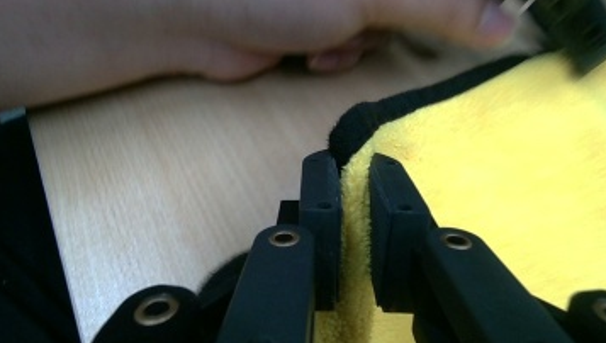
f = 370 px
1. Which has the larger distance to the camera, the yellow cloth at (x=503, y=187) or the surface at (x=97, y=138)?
the surface at (x=97, y=138)
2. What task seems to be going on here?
Handling or folding a cloth
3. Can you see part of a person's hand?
Yes, a person's hand is visible near the top of the view.
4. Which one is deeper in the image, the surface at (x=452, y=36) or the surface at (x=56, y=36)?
the surface at (x=452, y=36)
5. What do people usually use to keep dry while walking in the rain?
An umbrella or raincoat
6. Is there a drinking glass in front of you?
No, there isn't.
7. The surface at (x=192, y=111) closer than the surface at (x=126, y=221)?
no
